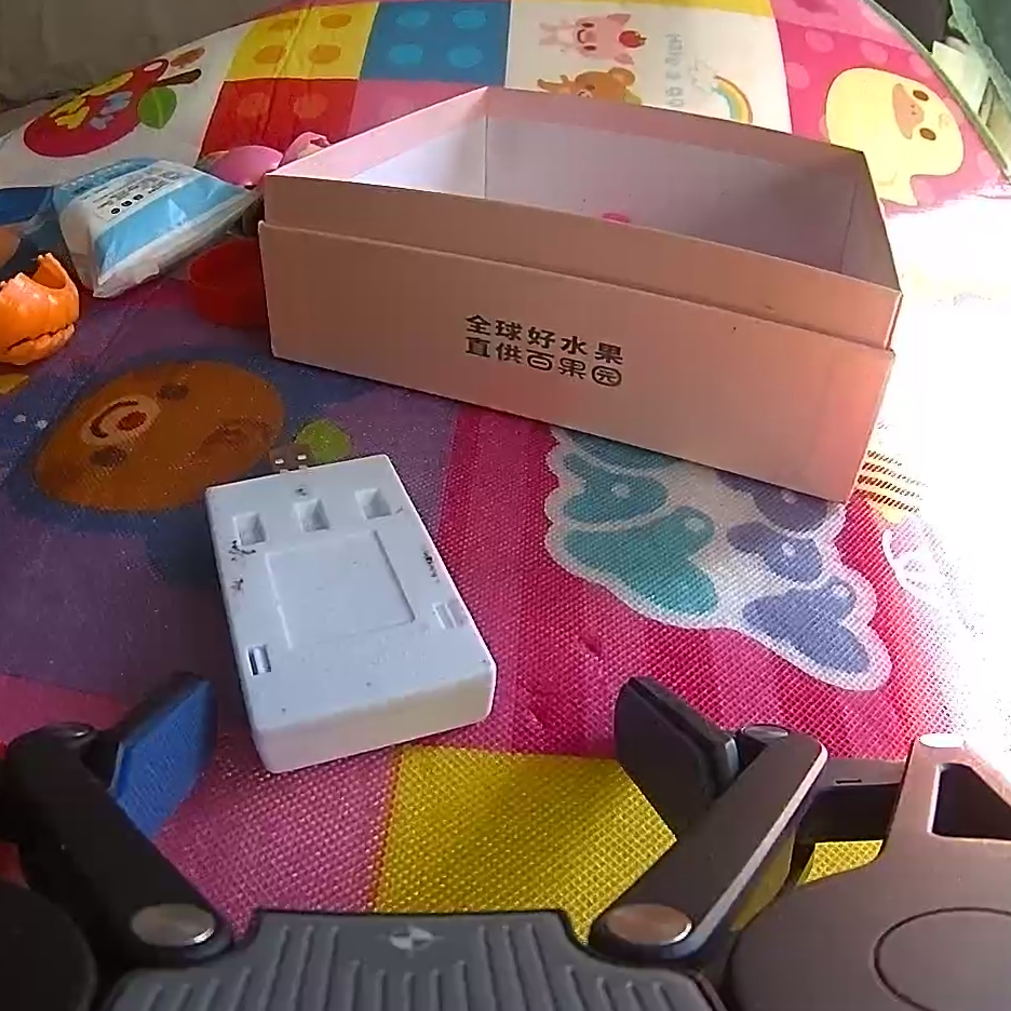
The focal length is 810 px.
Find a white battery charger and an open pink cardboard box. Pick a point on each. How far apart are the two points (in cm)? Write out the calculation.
White battery charger: at (348, 618), depth ≈ 16.3 cm
Open pink cardboard box: at (573, 349), depth ≈ 22.7 cm
Offset in the image plane ≈ 9.0 cm
Depth offset = 22.7 − 16.3 = 6.4 cm
Total distance = √(offset in the image plane² + depth offset²) = √(9.0² + 6.4²) = 11.0 cm
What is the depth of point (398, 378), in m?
0.264
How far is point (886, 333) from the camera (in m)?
0.183
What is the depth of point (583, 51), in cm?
49.6
